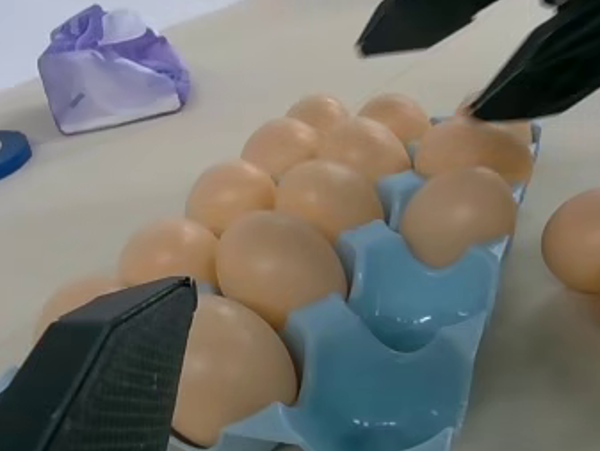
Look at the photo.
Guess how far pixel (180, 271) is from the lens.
23.4 centimeters

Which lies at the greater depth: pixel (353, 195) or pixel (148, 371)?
Pixel (353, 195)

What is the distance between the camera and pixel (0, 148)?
51.1 centimeters

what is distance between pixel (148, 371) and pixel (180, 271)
15.0 centimeters

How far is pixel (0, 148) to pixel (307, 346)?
38.4 centimeters

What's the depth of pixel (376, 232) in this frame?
24.6 centimeters

